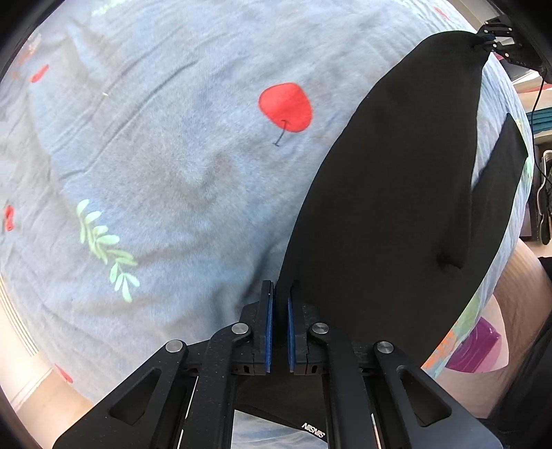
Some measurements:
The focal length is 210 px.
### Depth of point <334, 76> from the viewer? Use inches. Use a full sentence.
Point <334, 76> has a depth from the camera of 6.7in.

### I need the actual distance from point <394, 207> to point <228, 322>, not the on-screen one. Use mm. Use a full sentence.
The vector from point <394, 207> to point <228, 322> has a length of 190mm.

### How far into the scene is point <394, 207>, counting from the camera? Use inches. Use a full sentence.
From where the picture was taken, point <394, 207> is about 6.9in away.

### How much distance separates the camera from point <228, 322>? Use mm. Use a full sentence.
From the viewpoint of this photo, point <228, 322> is 185mm away.

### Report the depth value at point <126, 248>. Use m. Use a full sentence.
Point <126, 248> has a depth from the camera of 0.170m.

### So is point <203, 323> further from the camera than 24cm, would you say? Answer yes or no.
No

